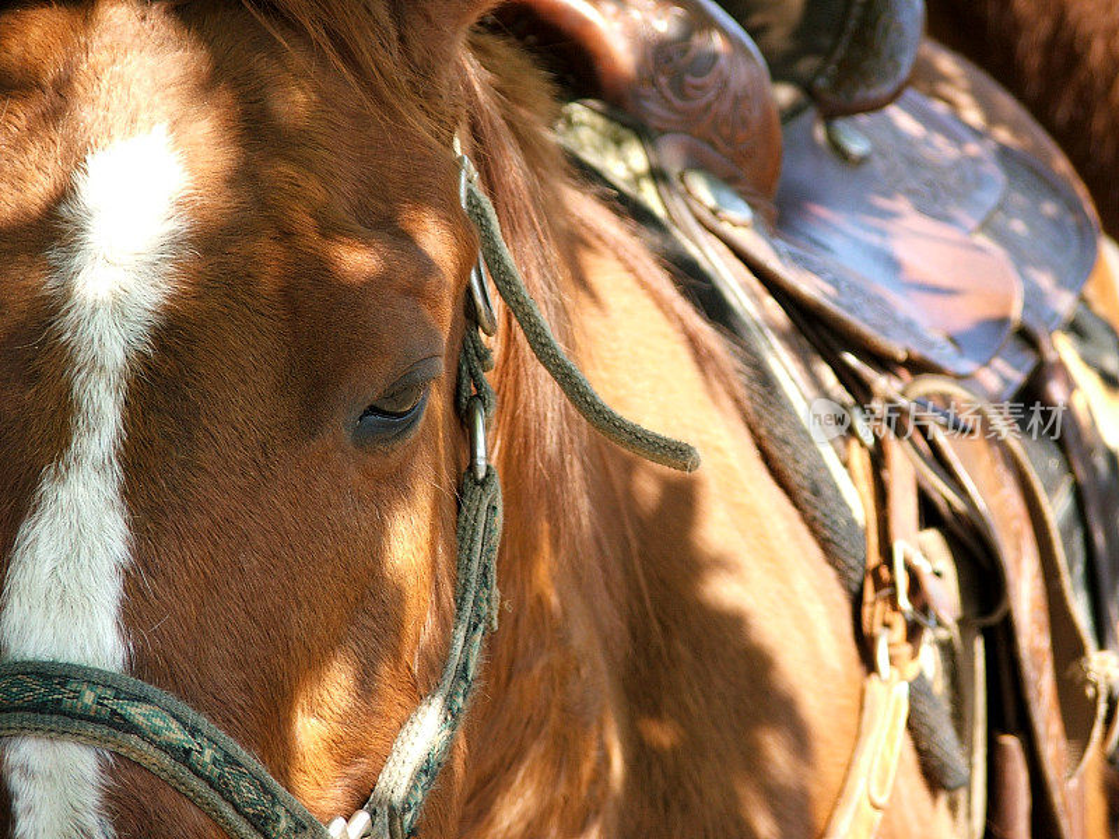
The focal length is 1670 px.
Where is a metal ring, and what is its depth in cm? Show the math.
Location: (477, 436)
Endpoints: (474, 396), (480, 480)
Size in the image = sqrt((480 - 474)**2 + (480 - 396)**2) = 84 px
Real size ~ 4.2 cm
Distance from the camera = focal length * real size / size in the image = 1670 * 4.2 / 84 = 83.5 cm
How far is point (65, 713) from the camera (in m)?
0.648
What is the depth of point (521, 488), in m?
0.890
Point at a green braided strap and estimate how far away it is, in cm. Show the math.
Location: (556, 355)
Endpoints: (466, 202), (681, 470)
Size in the image = sqrt((681 - 466)**2 + (470 - 202)**2) = 344 px
Real size ~ 17.1 cm
Distance from the camera = focal length * real size / size in the image = 1670 * 17.1 / 344 = 83.0 cm
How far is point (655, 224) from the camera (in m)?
1.052
